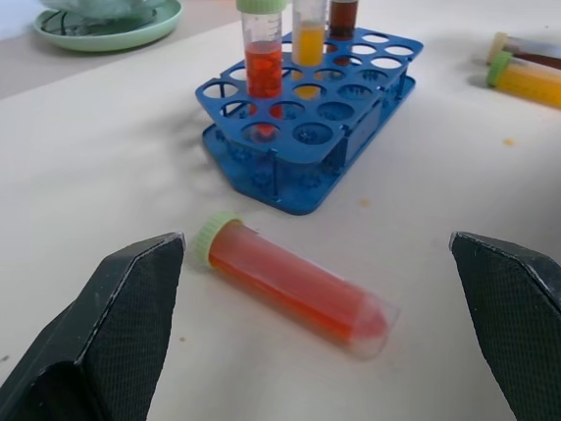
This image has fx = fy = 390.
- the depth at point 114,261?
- 2.9 inches
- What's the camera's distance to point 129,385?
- 2.7 inches
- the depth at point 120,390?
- 2.5 inches
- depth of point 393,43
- 14.8 inches
